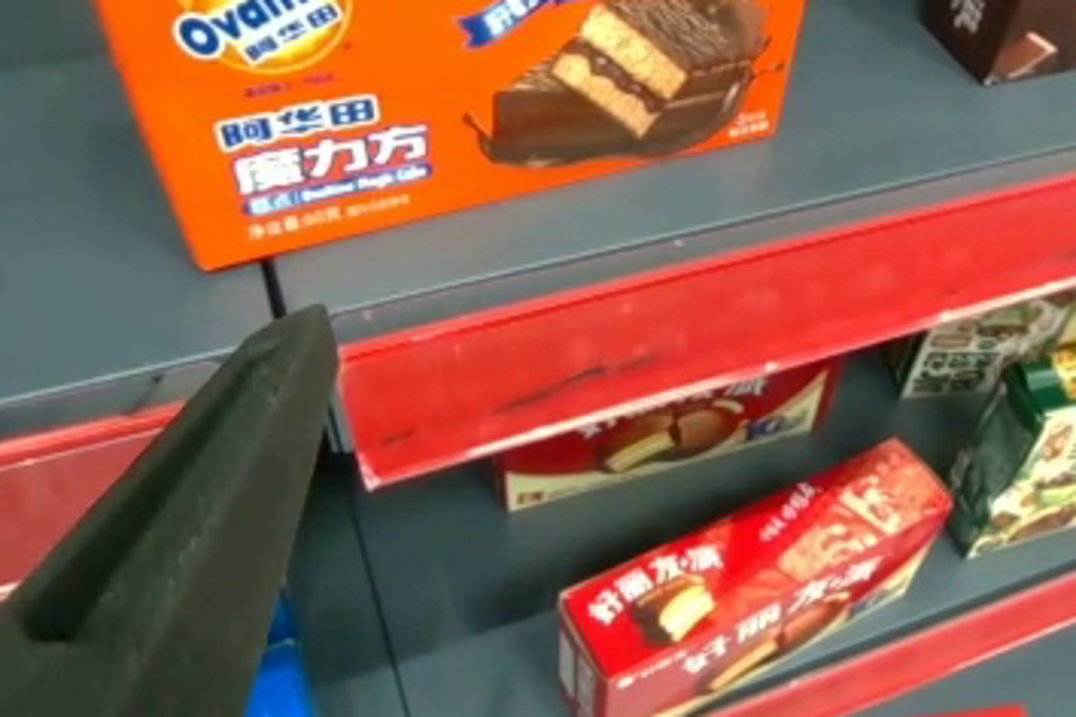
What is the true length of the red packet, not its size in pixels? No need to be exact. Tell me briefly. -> Looks like 24 cm.
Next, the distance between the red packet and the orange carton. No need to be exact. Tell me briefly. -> That's roughly 37 cm.
